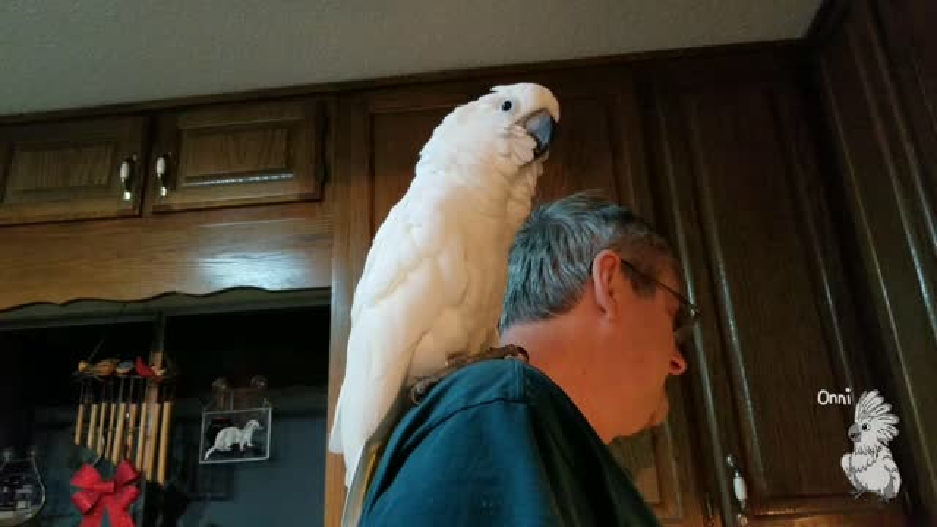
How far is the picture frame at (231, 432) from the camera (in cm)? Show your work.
Edges: (199, 435), (272, 435)
Physical size ≈ 17.0 cm
Apparent size = 272 - 199 = 73 px
Focal length ≈ 700 px
Depth = focal length · physical size / apparent size = 700 · 17.0 / 73 = 163.0 cm
